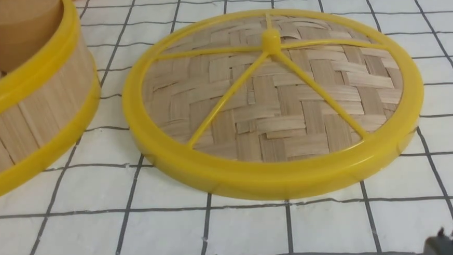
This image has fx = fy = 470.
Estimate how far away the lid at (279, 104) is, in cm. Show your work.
Physical size ~ 21.1 cm
Edges: (122, 104), (422, 104)
Size in pixels = 422 - 122 = 300 px
Depth = focal length * physical size / size in pixels = 470 * 21.1 / 300 = 33.1 cm
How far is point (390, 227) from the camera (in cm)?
27.0
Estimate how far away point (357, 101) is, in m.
0.317
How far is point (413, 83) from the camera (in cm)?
33.9
